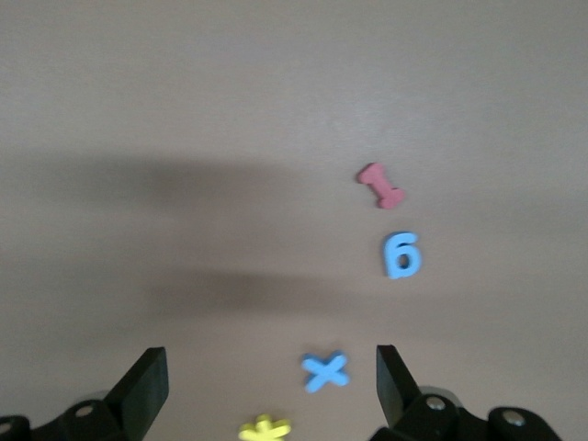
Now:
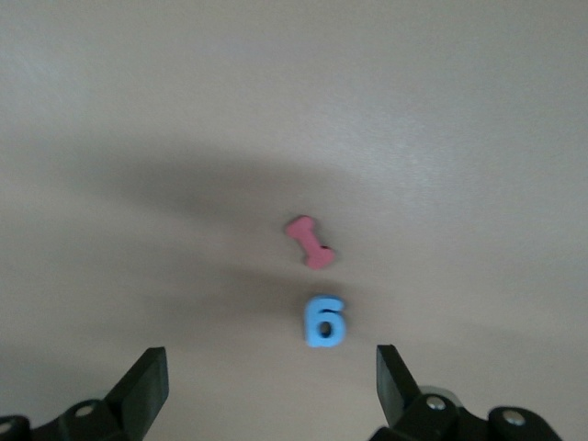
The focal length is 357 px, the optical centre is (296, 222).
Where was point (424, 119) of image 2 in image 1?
[469, 60]
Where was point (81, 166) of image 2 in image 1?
[162, 149]
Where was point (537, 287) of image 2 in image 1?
[580, 194]
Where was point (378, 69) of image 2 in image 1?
[424, 19]
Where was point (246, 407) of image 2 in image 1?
[341, 344]
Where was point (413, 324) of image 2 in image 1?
[478, 245]
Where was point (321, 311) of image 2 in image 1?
[398, 246]
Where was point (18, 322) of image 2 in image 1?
[123, 303]
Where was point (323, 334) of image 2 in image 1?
[402, 266]
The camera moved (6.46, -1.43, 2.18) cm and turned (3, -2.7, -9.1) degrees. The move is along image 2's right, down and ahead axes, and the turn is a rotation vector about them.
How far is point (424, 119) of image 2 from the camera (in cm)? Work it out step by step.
Match in image 1: (469, 60)
Lens distortion: small
With the camera's turn undone = (469, 60) rotated by (-3, 2.7, 9.1) degrees = (509, 109)
Shift in x = 509 − 424 = 85 px
Pixels from centre = 509 − 296 = 213 px
Depth = (focal length × move right − pixels from centre × move ahead) / shift = (357 × 6.46 − 213 × 2.18) / 85 = (2306.22 − 464.34) / 85 = 1841.88 / 85 = 21.7 cm
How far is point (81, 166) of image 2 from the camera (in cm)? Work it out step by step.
Match in image 1: (162, 149)
Lens distortion: small
With the camera's turn undone = (162, 149) rotated by (-3, 2.7, 9.1) degrees = (193, 151)
Shift in x = 193 − 81 = 112 px
Pixels from centre = 193 − 296 = -103 px
Depth = (focal length × move right − pixels from centre × move ahead) / shift = (357 × 6.46 − (-103) × 2.18) / 112 = (2306.22 − (-224.54)) / 112 = 2530.76 / 112 = 22.6 cm
